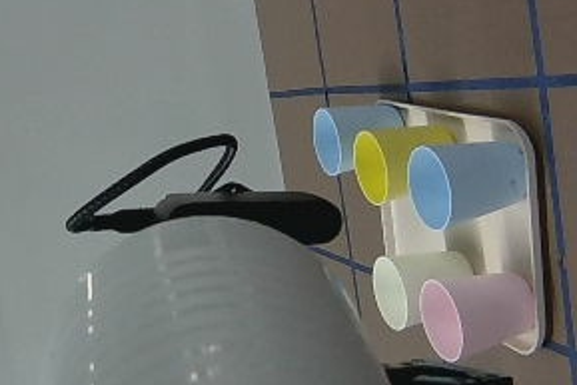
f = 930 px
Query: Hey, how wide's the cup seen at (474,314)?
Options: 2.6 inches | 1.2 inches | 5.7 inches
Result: 2.6 inches
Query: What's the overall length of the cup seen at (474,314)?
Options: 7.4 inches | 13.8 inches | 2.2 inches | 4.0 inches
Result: 4.0 inches
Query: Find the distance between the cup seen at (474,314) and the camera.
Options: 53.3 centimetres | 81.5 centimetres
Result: 81.5 centimetres
